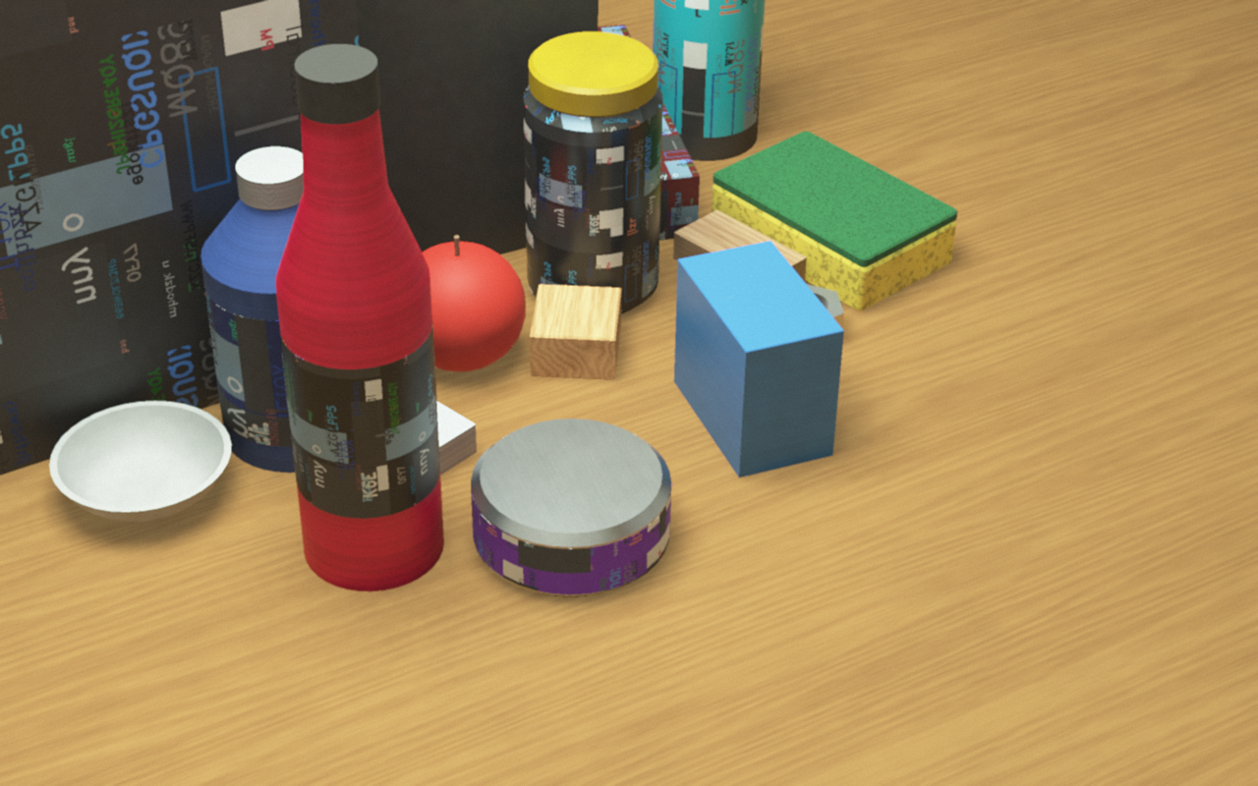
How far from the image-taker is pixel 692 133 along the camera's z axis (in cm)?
115.6

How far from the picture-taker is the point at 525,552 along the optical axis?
2.831 ft

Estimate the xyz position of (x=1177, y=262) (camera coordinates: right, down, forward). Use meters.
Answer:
(0.284, -0.067, 1.089)

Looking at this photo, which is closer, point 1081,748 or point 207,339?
point 1081,748

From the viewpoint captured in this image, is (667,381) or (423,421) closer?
(423,421)

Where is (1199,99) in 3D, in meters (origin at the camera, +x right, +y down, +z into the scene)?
(0.334, -0.172, 1.230)

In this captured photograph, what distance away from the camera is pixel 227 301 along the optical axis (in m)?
0.893

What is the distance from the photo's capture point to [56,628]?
0.859 m

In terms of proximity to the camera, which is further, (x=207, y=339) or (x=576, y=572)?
(x=207, y=339)

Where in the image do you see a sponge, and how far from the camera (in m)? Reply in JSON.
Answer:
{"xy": [839, 217], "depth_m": 1.058}

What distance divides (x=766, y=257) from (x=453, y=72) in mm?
182

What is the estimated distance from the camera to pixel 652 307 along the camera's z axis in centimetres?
105.0

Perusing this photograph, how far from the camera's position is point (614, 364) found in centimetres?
99.4

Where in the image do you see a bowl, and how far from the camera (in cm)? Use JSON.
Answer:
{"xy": [141, 460], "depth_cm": 94.1}

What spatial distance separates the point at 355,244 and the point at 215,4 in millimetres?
151

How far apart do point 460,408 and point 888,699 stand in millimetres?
261

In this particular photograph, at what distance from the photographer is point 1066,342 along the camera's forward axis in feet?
3.380

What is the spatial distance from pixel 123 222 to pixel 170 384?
9.1cm

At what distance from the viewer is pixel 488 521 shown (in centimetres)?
86.9
